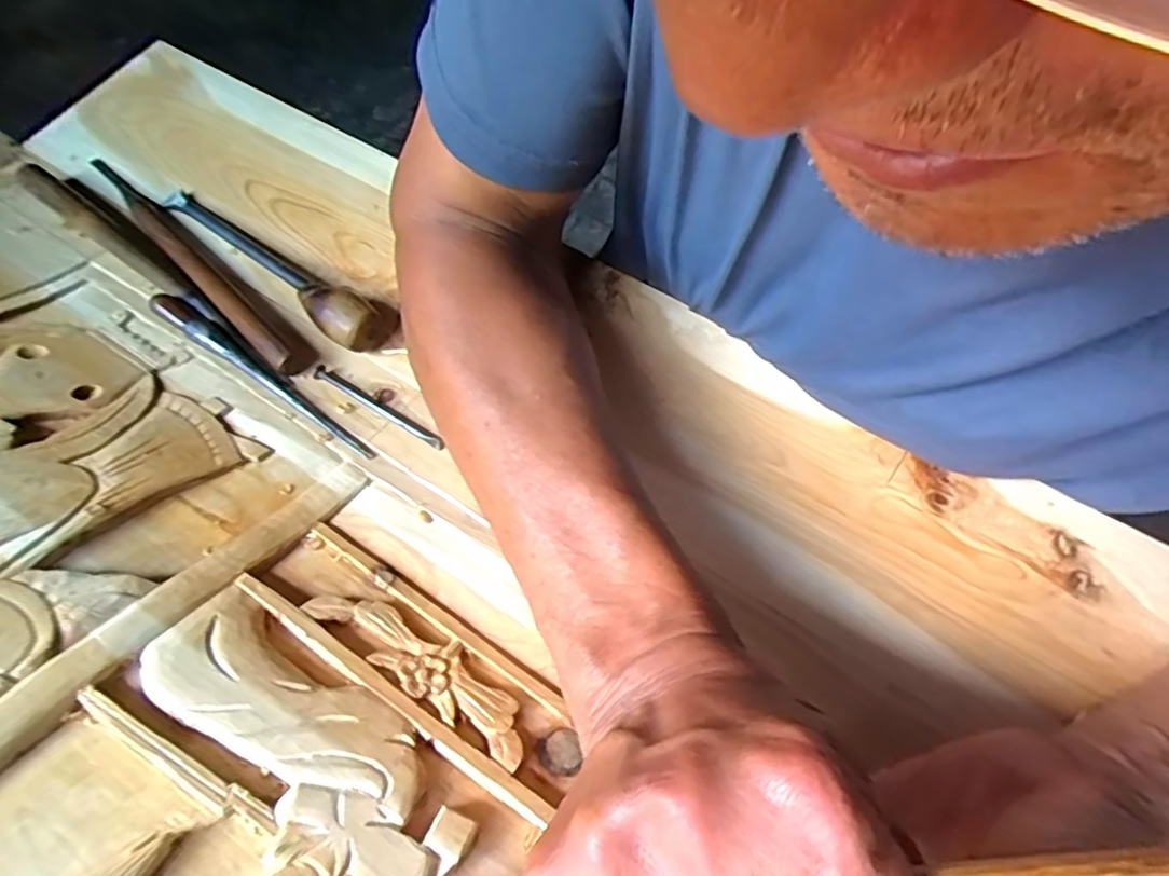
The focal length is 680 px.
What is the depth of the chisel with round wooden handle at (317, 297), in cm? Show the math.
Edges: (163, 203), (394, 334)
Actual size ≈ 15.6 cm
Size in the image = sqrt((394 - 163)^2 + (334 - 203)^2) = 266 px
Distance from the camera = focal length * actual size / size in the image = 680 * 15.6 / 266 = 39.9 cm
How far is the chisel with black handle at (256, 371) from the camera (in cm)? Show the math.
Edges: (153, 295), (373, 452)
Actual size ≈ 14.2 cm
Size in the image = sqrt((373 - 153)^2 + (452 - 295)^2) = 270 px
Distance from the camera = focal length * actual size / size in the image = 680 * 14.2 / 270 = 35.8 cm
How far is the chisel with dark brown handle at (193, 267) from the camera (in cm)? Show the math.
Edges: (93, 159), (304, 371)
Actual size ≈ 17.5 cm
Size in the image = sqrt((304 - 93)^2 + (371 - 159)^2) = 299 px
Distance from the camera = focal length * actual size / size in the image = 680 * 17.5 / 299 = 39.8 cm
